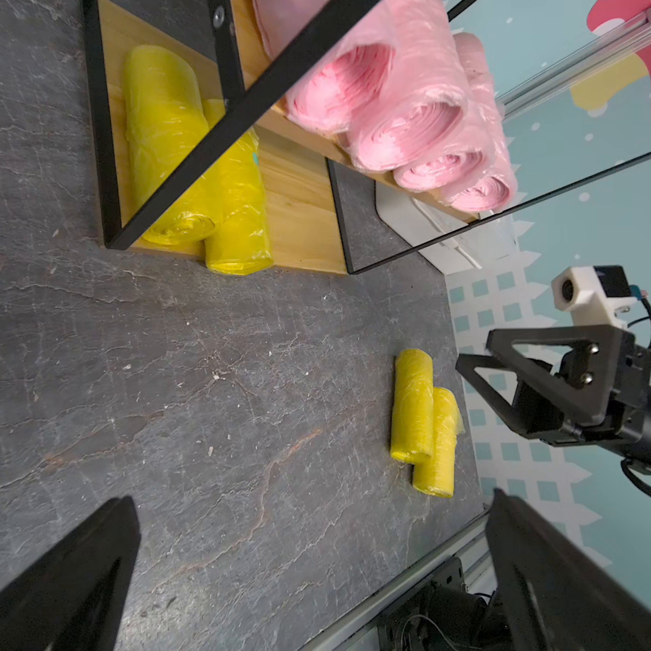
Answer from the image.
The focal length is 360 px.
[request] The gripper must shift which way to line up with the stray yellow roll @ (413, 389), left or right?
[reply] right
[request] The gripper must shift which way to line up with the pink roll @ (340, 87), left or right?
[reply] right
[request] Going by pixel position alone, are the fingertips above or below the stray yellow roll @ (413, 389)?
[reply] below
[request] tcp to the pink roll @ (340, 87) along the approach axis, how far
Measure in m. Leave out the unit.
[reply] 0.134
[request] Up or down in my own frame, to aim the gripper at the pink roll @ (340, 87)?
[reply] up
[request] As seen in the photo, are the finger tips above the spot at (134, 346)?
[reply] no
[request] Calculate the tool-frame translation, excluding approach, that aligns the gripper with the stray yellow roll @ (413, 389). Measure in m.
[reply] 0.135 to the right, 0.198 down
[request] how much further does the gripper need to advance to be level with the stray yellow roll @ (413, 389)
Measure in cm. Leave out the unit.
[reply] 31.0
